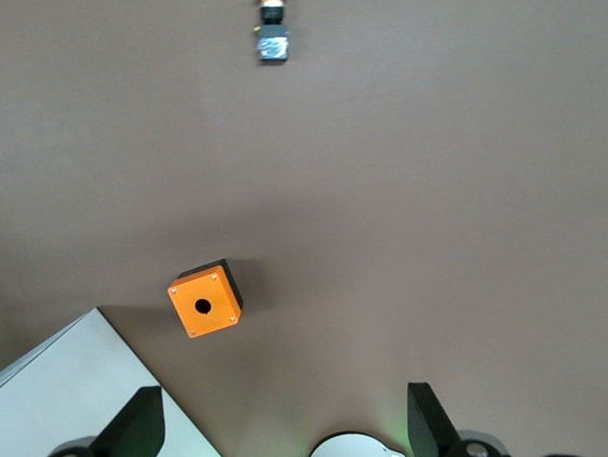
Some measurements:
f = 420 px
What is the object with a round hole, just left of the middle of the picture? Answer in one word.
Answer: Box
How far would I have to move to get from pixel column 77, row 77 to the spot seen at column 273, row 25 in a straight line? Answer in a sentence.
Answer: As the crow flies, pixel column 77, row 77 to the spot seen at column 273, row 25 is 263 mm.
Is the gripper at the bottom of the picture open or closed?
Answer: It's open.
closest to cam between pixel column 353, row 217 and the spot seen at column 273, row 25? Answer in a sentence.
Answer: Between pixel column 353, row 217 and the spot seen at column 273, row 25, the one more in the foreground is the spot seen at column 273, row 25.
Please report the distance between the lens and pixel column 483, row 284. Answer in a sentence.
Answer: From the lens, pixel column 483, row 284 is about 613 mm away.
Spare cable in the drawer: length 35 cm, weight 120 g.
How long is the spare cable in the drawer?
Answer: 35 cm
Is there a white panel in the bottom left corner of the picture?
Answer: Yes, there is.
